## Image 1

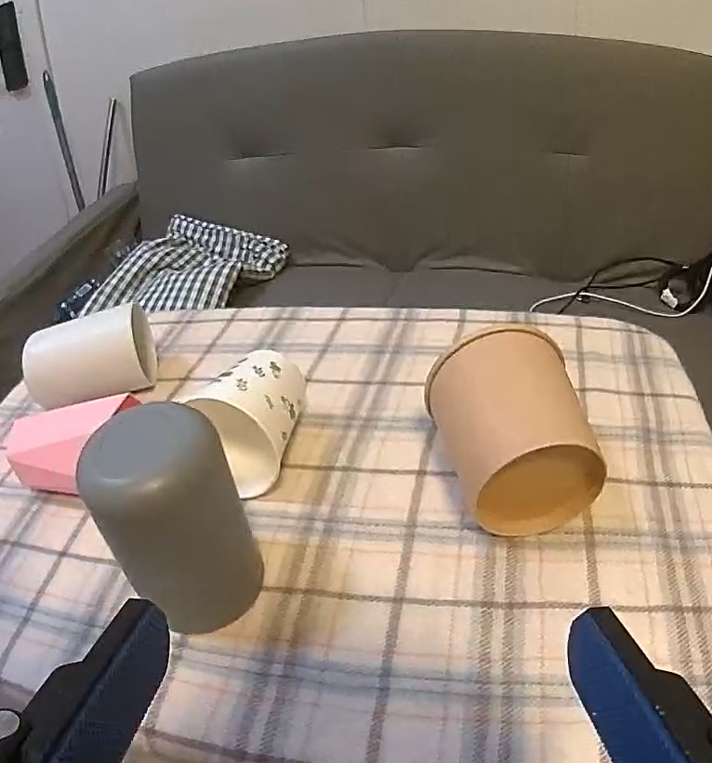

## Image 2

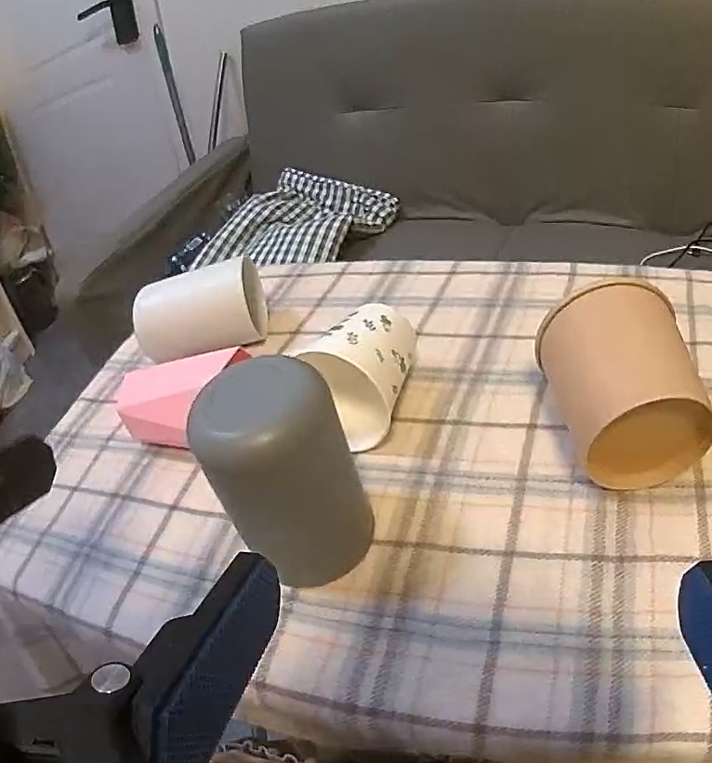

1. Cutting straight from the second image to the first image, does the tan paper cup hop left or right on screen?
left
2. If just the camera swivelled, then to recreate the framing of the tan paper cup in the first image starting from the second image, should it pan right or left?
right
